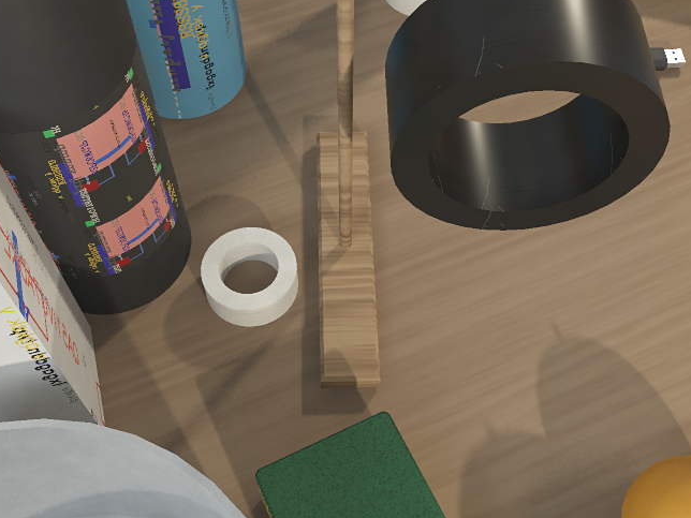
Tell me: the spot at column 288, row 420 or the spot at column 348, row 16, which is nearer the camera? Of the spot at column 348, row 16 and the spot at column 288, row 420, the one nearer the lens is the spot at column 348, row 16.
From the camera's viewpoint, is the spot at column 589, row 62 closer in than the spot at column 545, row 475? Yes or no? yes
How far off is the spot at column 142, row 465 from whoever took this picture? The camera sees the spot at column 142, row 465 at a depth of 13.3 inches.
Estimate how far from the lens the spot at column 132, row 426 is. Measured from the camera, the spot at column 132, row 426 is 17.3 inches away.
I want to know how far the spot at column 529, row 454 is from the camera. Along the camera's viewing axis, the spot at column 529, row 454 is 17.0 inches out.
Let me check the distance from the spot at column 529, row 454 to the spot at column 348, row 16. Measured in 3D, the distance from the spot at column 529, row 454 to the spot at column 348, row 16 is 9.1 inches.
